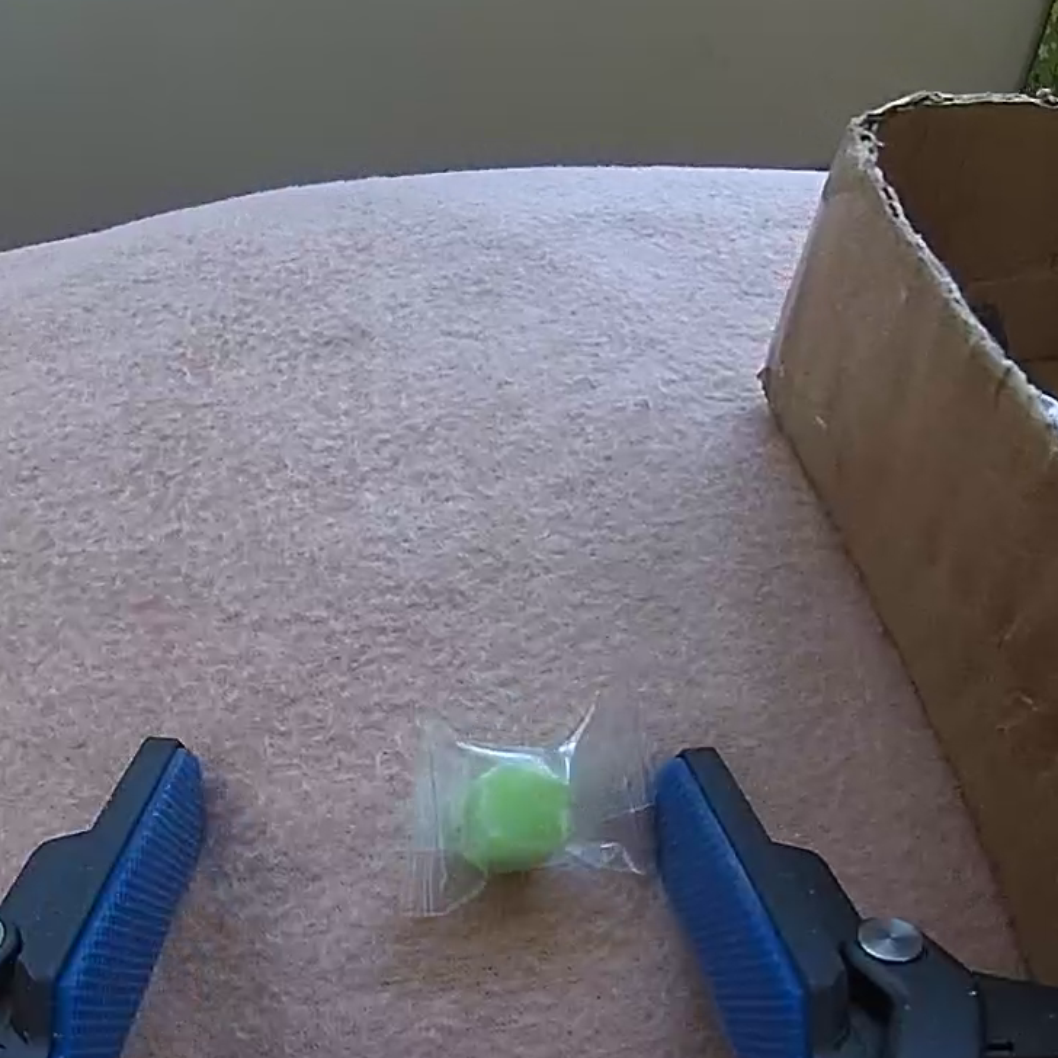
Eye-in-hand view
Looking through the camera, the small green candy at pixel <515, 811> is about eleven centimetres away.
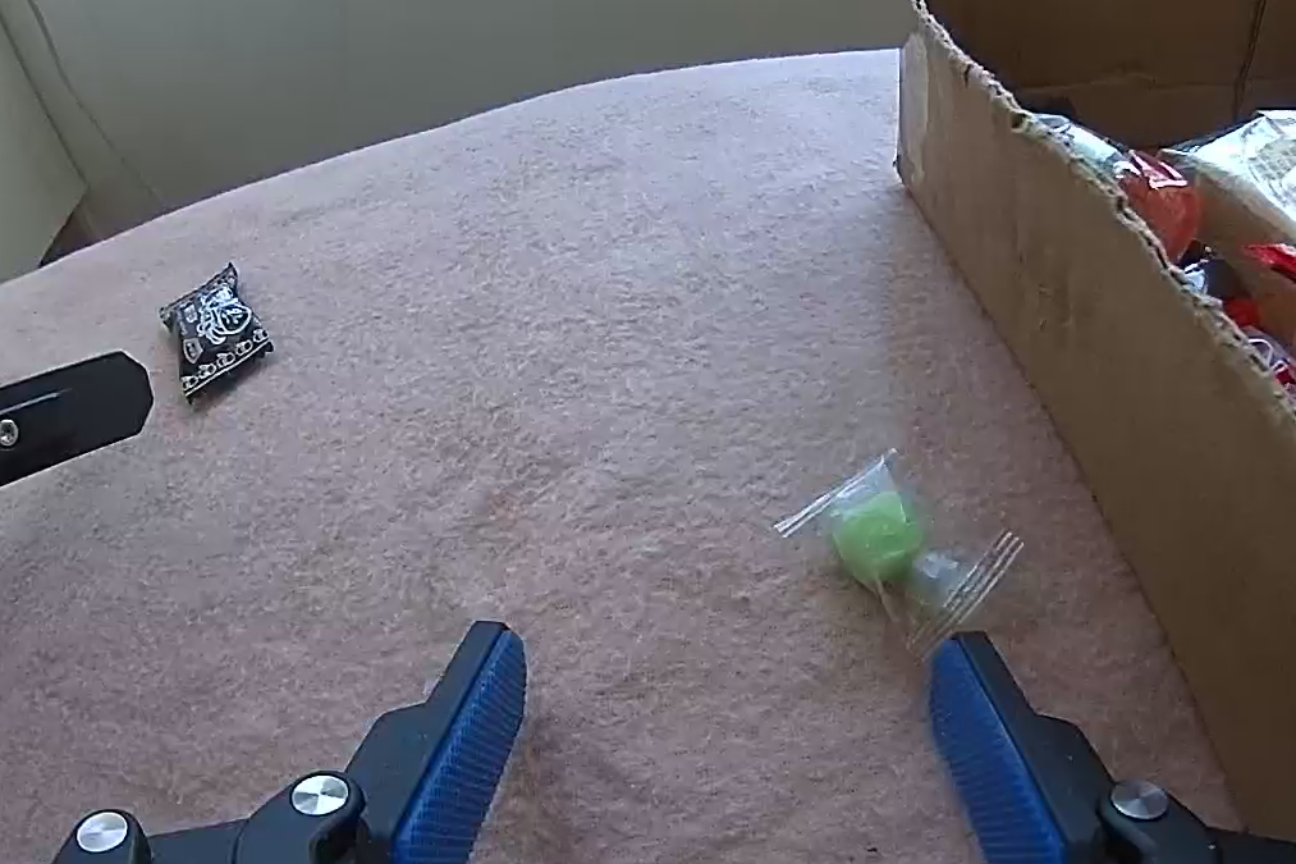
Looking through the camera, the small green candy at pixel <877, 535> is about twelve centimetres away.
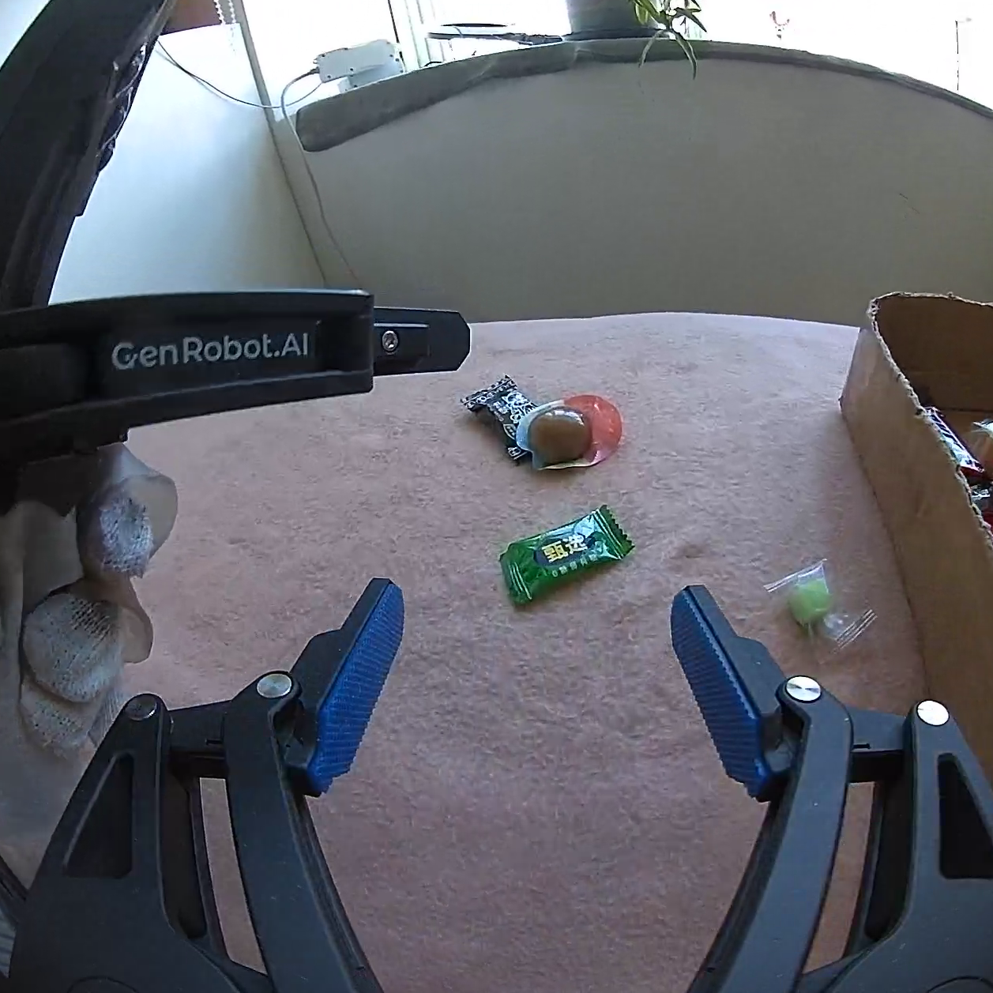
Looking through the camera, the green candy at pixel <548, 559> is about seventeen centimetres away.
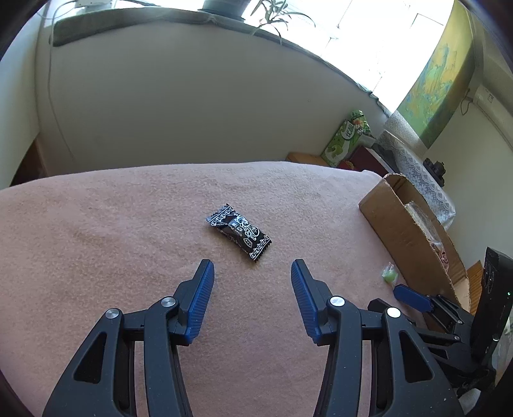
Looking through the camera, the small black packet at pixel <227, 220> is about sixteen centimetres away.
